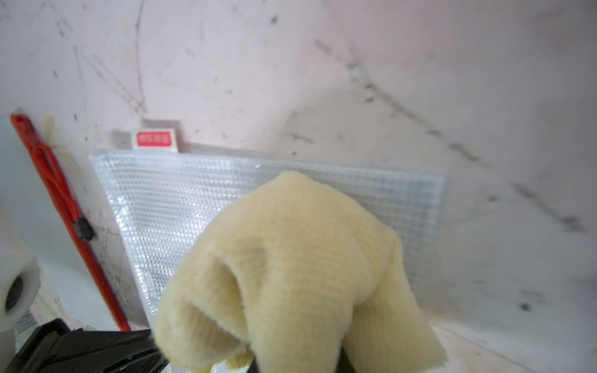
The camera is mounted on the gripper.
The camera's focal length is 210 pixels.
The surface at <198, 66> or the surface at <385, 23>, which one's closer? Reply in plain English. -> Closer: the surface at <385, 23>
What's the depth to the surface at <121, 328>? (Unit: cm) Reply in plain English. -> 21.9 cm, roughly.
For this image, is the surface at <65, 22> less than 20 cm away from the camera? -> Yep.
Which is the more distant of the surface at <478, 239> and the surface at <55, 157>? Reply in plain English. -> My answer is the surface at <55, 157>.
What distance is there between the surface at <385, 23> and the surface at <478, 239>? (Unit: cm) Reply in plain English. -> About 7.1 cm, straight-line.
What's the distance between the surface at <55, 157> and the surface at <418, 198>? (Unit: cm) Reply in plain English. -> I get 24.7 cm.
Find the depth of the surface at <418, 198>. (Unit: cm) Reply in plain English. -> Roughly 7.3 cm from the viewpoint.
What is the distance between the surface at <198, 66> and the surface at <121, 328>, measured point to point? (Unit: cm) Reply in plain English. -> Close to 26.9 cm.
